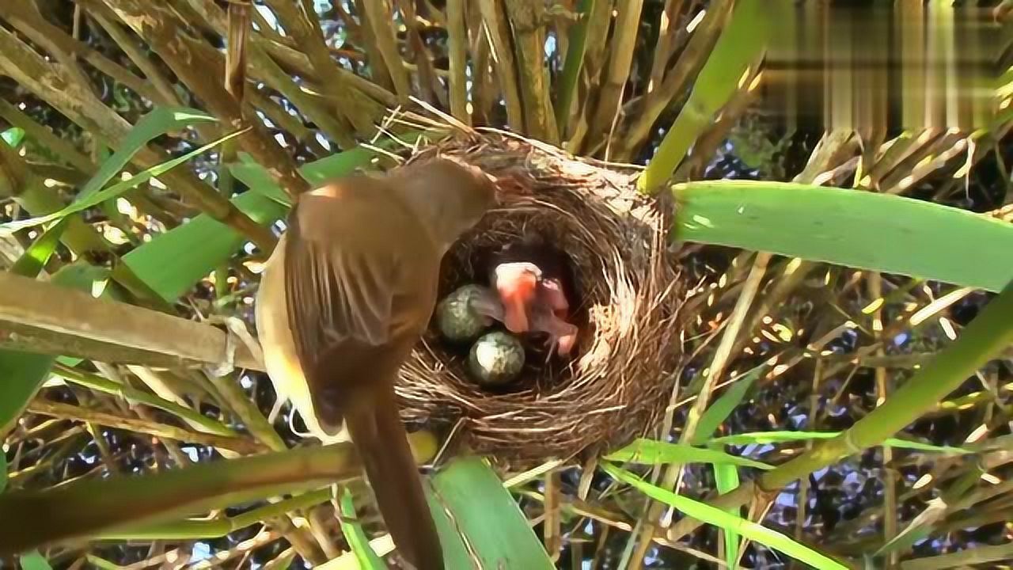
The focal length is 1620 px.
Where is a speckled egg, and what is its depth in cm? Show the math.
Pixel: (495, 359)
Edges: (471, 375), (520, 342)
Size in pixels = sqrt((520 - 471)^2 + (375 - 342)^2) = 59 px
Real size ≈ 1.6 cm
Distance = focal length * real size / size in pixels = 1620 * 1.6 / 59 = 43.9 cm
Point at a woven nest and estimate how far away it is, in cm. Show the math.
Pixel: (604, 313)
Edges: (543, 458), (579, 161)
Size in pixels = sqrt((579 - 543)^2 + (458 - 161)^2) = 299 px
Real size ≈ 7.5 cm
Distance = focal length * real size / size in pixels = 1620 * 7.5 / 299 = 40.6 cm
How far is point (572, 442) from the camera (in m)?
0.389
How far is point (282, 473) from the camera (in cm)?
25.2
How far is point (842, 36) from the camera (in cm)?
26.8
